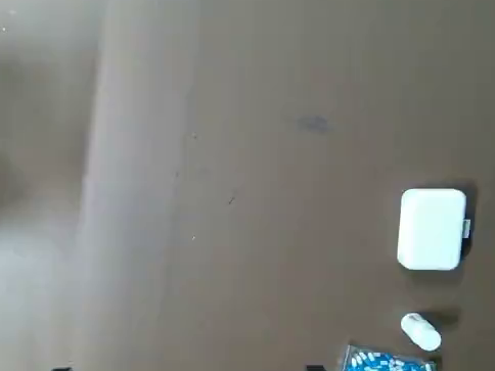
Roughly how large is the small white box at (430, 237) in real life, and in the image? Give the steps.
Physical size ≈ 10.7 cm
Edges: (428, 269), (434, 189)
Size in the image = √((434 - 428)² + (269 - 189)²) = 80 px
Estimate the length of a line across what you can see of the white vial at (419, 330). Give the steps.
Physical size ≈ 6.1 cm
Edges: (405, 315), (437, 348)
Size in the image = √((437 - 405)² + (348 - 315)²) = 46 px
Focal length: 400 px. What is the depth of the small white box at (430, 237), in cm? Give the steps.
Distance = focal length · physical size / size in the image = 400 · 10.7 / 80 = 53.5 cm
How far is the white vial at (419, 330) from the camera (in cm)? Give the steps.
Distance = focal length · physical size / size in the image = 400 · 6.1 / 46 = 53.0 cm
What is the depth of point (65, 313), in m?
0.607
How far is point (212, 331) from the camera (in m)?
0.597
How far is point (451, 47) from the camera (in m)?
0.505
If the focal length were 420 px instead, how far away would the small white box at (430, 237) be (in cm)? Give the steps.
Distance = focal length · physical size / size in the image = 420 · 10.7 / 80 = 56.2 cm
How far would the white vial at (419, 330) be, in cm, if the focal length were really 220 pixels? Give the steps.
Distance = focal length · physical size / size in the image = 220 · 6.1 / 46 = 29.2 cm
